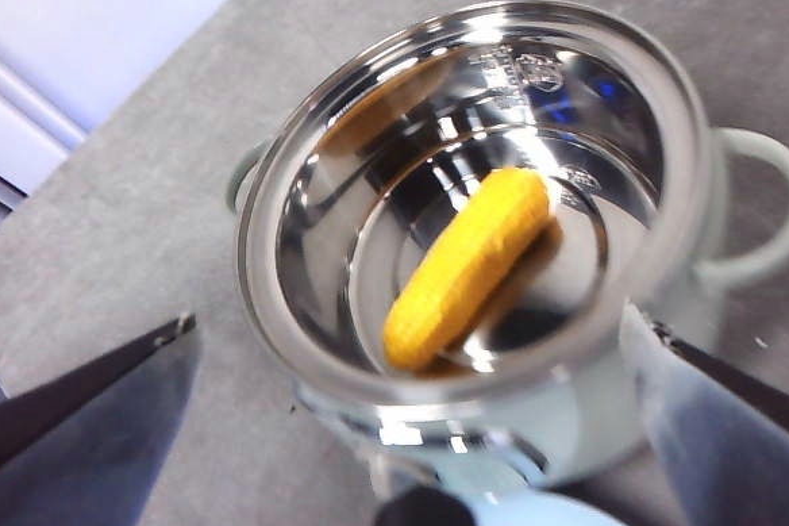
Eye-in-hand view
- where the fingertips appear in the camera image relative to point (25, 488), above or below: above
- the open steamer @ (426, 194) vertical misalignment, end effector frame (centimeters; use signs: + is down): +6
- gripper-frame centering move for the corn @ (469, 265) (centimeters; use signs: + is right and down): (+3, +7)
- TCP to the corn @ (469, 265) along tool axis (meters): 0.18
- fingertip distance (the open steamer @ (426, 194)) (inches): 11
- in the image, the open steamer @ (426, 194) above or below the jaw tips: above
